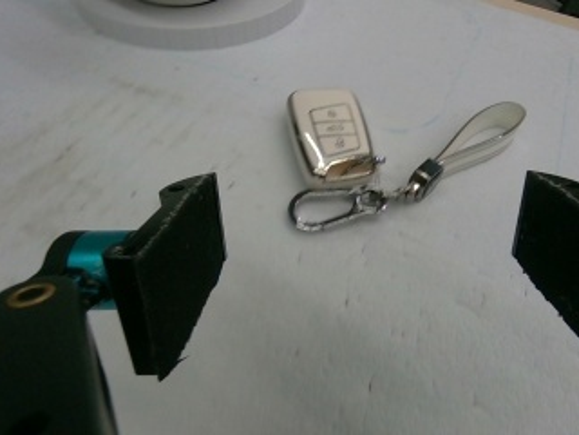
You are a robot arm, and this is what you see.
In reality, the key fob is 37mm wide.
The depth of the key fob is 185mm.
